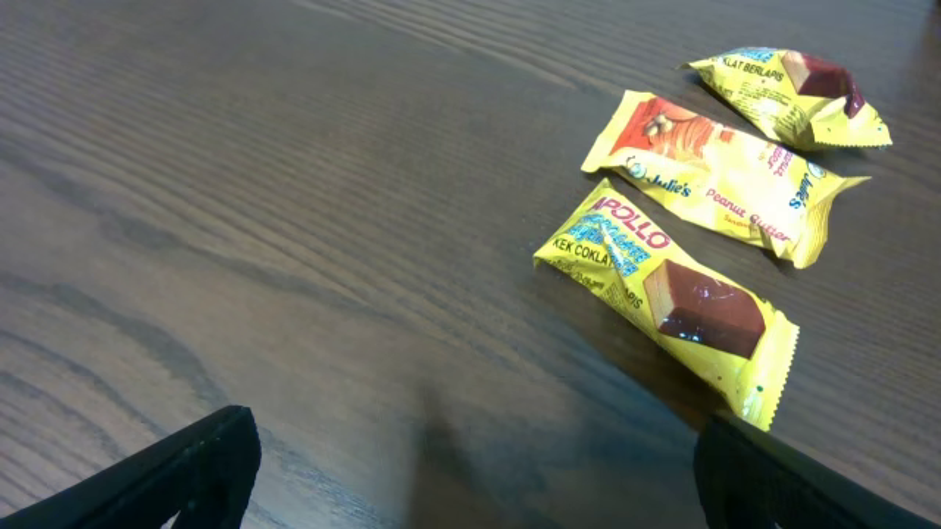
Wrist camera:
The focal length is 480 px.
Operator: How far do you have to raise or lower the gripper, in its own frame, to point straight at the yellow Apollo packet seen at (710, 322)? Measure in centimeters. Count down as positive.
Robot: 2.8
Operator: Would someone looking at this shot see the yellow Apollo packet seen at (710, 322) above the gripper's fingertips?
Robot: yes
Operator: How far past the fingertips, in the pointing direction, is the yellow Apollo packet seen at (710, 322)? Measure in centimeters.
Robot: 8.4
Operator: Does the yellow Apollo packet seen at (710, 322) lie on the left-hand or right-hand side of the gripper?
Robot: right
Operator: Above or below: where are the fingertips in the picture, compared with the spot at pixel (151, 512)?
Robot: above
